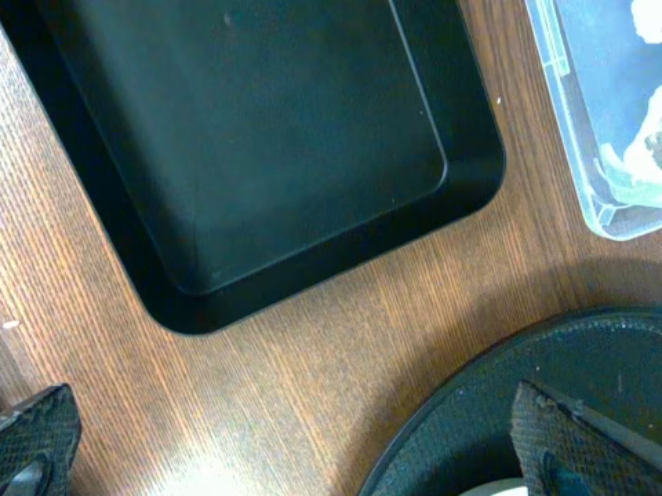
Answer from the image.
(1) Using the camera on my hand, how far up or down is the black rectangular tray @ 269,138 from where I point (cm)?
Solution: 2.0 up
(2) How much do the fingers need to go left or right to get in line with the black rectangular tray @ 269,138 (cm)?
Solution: 1.6 left
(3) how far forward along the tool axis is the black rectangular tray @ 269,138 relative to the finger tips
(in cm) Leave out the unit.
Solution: 16.9
